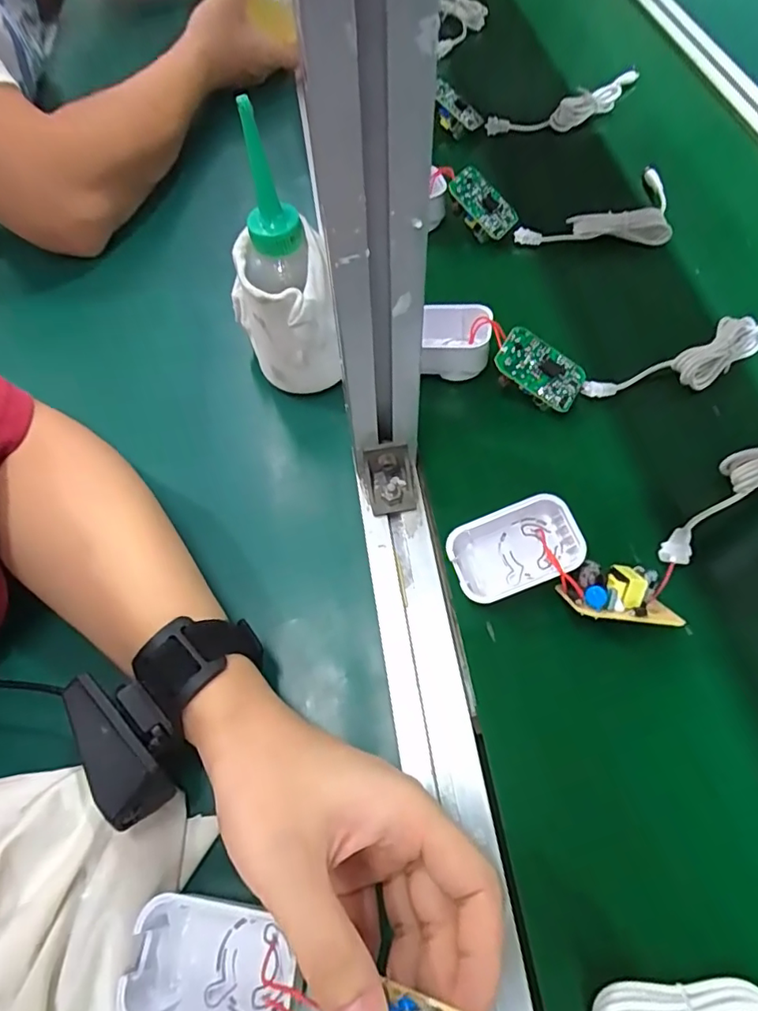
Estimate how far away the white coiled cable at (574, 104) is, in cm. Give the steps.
Edge pixels: (485, 131), (636, 81)
True size ≈ 16.7 cm
Size in the image = √((636 − 485)² + (131 − 81)²) = 159 px
Focal length ≈ 540 px
Distance = focal length × true size ÷ size in the image = 540 × 16.7 ÷ 159 = 56.7 cm
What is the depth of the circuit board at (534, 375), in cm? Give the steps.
Edge pixels: (502, 344), (577, 397)
True size ≈ 6.4 cm
Size in the image = √((577 − 502)² + (397 − 344)²) = 92 px
Distance = focal length × true size ÷ size in the image = 540 × 6.4 ÷ 92 = 37.6 cm
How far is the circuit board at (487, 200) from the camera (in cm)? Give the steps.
Edge pixels: (455, 174), (506, 236)
True size ≈ 6.8 cm
Size in the image = √((506 − 455)² + (236 − 174)²) = 80 px
Distance = focal length × true size ÷ size in the image = 540 × 6.8 ÷ 80 = 45.9 cm
